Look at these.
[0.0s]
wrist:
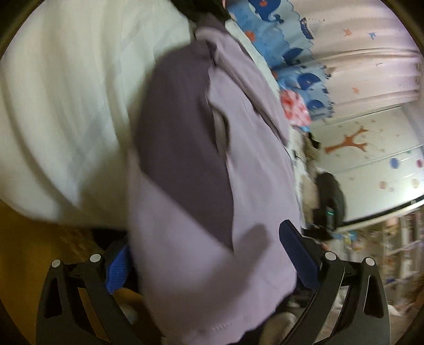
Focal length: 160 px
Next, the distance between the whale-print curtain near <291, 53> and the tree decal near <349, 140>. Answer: 49.8 inches.
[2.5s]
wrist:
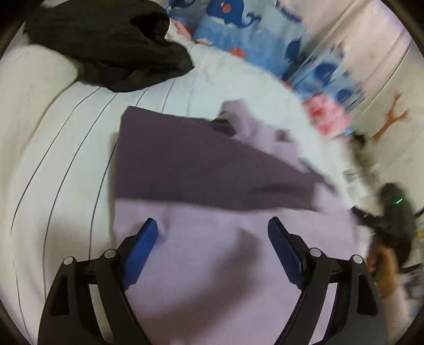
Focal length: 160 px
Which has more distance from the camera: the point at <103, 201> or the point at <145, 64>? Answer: The point at <145, 64>.
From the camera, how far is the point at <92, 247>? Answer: 5.2 inches.
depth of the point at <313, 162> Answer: 19.2 inches.
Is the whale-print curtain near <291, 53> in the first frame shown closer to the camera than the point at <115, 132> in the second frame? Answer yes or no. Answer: No.
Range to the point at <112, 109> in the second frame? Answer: 9.9 inches.
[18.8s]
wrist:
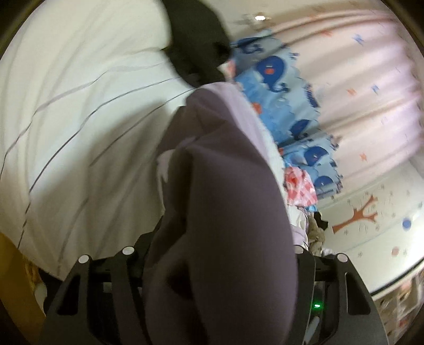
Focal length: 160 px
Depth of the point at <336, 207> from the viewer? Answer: 61.9 inches.
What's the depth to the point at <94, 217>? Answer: 4.8 inches.
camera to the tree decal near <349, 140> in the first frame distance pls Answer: 56.0 inches.
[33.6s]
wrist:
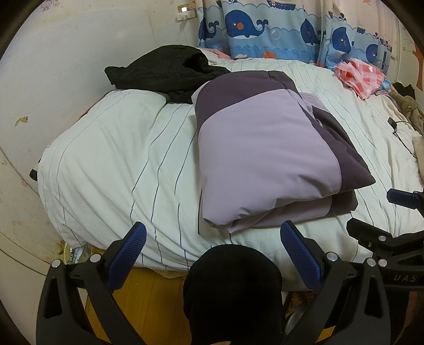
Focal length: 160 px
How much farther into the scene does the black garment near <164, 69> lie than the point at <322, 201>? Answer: 13.3 inches.
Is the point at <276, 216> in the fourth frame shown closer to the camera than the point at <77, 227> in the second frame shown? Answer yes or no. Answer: No.
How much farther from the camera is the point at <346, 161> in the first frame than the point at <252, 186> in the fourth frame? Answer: 48.2 inches.
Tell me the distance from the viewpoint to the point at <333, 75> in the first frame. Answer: 34.5 inches.
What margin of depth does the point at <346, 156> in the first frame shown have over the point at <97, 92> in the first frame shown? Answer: 52.5 inches.
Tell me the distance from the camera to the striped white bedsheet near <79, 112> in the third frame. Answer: 5.1 inches.
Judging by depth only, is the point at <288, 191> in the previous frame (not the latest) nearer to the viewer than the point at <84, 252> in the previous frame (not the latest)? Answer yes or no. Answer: No.
